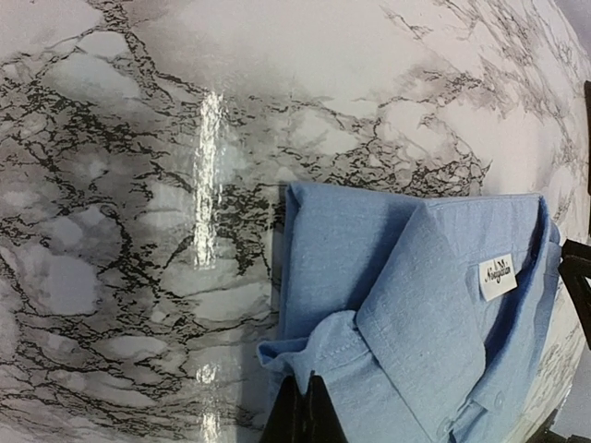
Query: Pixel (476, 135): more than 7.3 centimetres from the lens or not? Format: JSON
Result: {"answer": true}
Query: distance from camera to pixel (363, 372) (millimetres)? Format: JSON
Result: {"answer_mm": 111}
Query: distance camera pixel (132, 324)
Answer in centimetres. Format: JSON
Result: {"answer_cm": 9.3}
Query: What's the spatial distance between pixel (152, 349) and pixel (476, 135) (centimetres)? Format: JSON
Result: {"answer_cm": 19.9}
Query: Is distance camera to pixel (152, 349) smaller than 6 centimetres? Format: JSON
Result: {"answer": false}
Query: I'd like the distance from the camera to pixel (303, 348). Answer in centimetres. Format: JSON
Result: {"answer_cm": 10.2}
